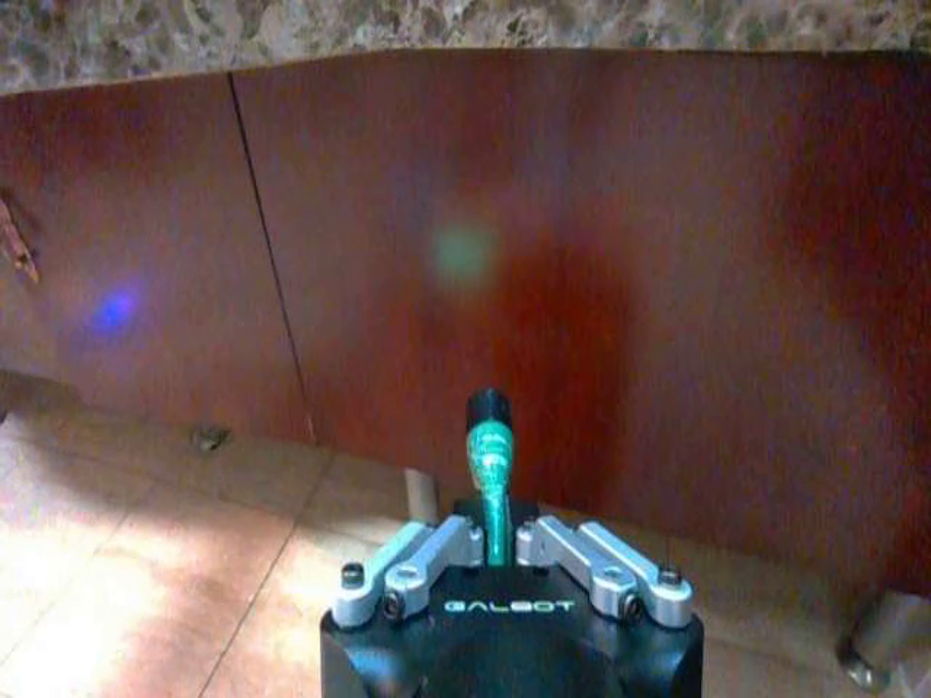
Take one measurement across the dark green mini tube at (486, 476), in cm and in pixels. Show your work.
Physical span ≈ 1.7 cm
Edge pixels: (473, 476), (511, 476)
Span in pixels = 511 - 473 = 38 px
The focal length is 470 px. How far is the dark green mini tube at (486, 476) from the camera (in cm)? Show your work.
Distance = focal length × physical span / span in pixels = 470 × 1.7 / 38 = 21.0 cm
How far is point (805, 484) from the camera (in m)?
0.450
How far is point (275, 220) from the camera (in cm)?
49.3
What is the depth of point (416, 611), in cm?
12.2
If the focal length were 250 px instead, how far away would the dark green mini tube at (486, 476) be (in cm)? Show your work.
Distance = focal length × physical span / span in pixels = 250 × 1.7 / 38 = 11.2 cm
